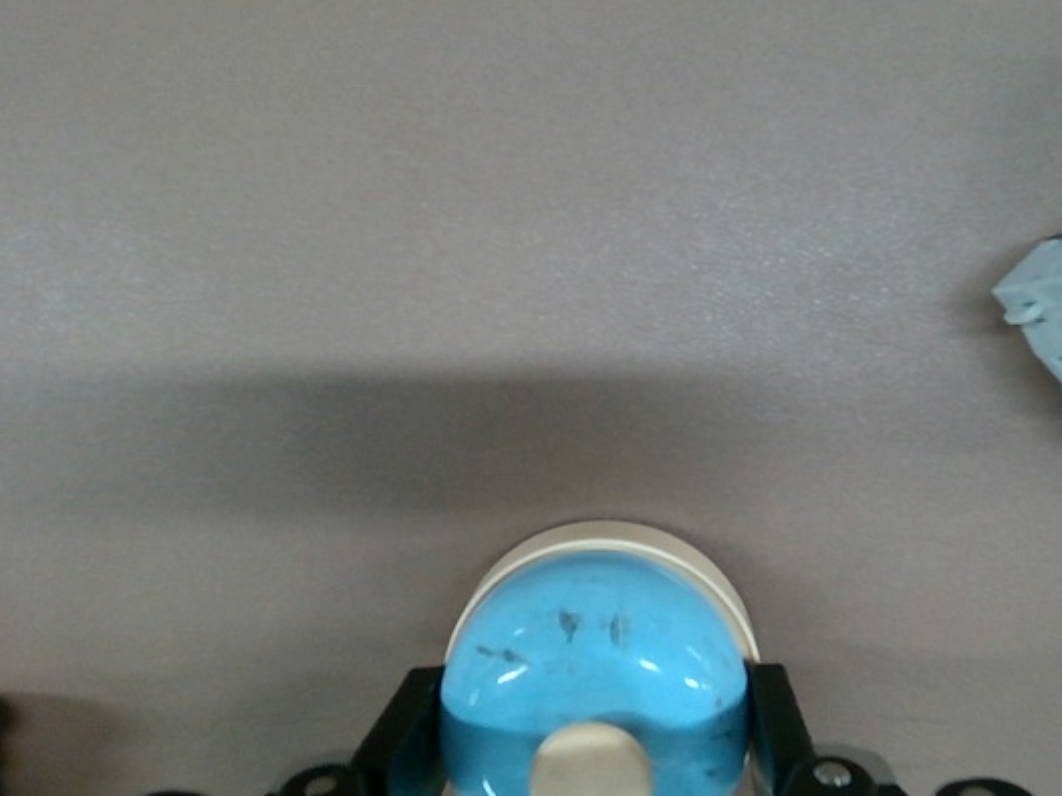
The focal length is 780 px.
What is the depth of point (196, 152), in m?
0.155
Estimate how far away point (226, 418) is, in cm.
16.0
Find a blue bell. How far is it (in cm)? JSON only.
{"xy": [595, 726], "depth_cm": 12.5}
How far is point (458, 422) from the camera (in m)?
0.161
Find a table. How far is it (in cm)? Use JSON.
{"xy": [603, 172], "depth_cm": 15.7}
